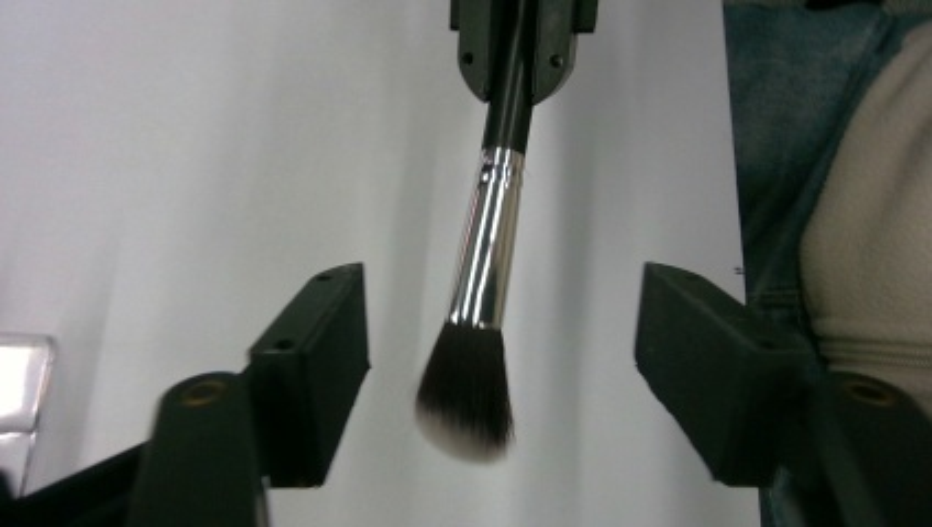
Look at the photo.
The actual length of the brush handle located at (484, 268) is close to 2 inches.
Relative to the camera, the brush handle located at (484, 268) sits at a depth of 5 inches.
